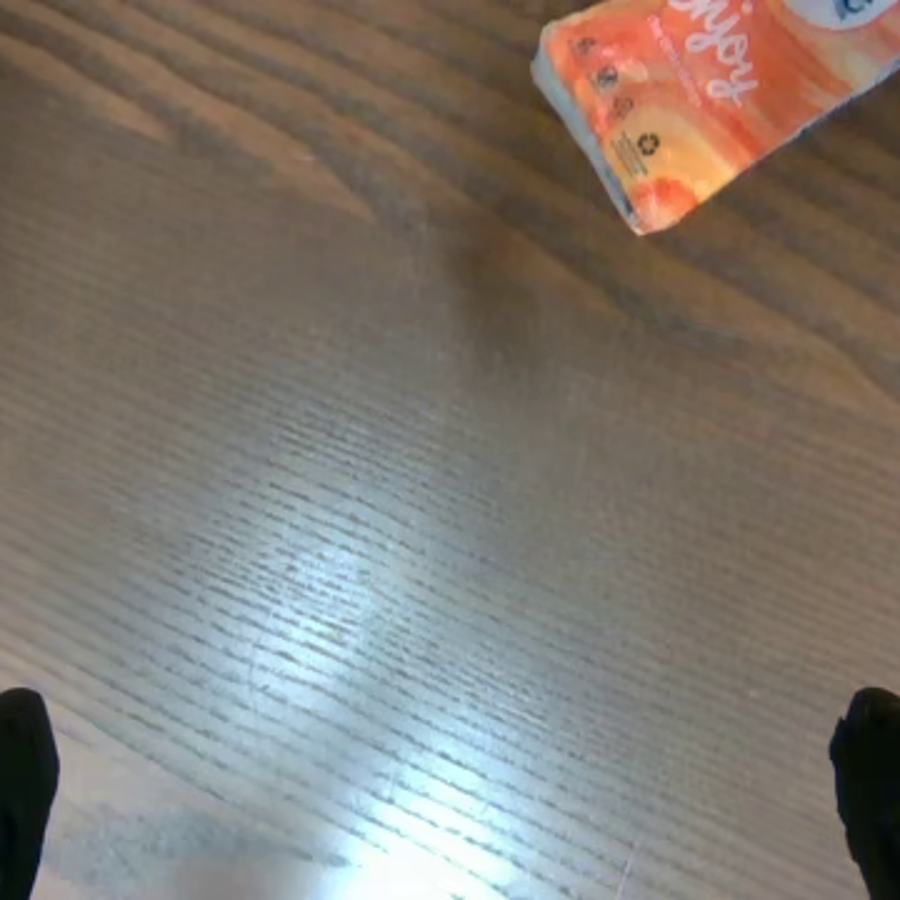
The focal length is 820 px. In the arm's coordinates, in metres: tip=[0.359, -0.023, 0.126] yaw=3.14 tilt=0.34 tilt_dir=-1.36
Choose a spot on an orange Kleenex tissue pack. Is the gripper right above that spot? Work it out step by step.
Orange Kleenex tissue pack: pixel (688, 83)
Where the gripper would land: (468, 512)
Offset right in the image ≈ 0.048 m
Offset up in the image ≈ 0.104 m
Image right, in the arm's axes = (cos(yaw), sin(yaw)) = (cos(3.14), sin(3.14)) = (-1.000, 0.002)
Image up, in the arm's axes = (-sin(yaw), cos(yaw)) = (-0.002, -1.000)
Move = offset right × image right + offset up × image up = 0.048 × (-1.000, 0.002) + 0.104 × (-0.002, -1.000) = (-0.048, -0.104) m
Target = tip + move = (0.359, -0.023) + (-0.048, -0.104) = (0.311, -0.127) m
Length of the move = √((-0.048)² + (-0.104)²) = 0.115 m
Lined up (within 0.02 m)? 0.115 ≥ 0.02, so no
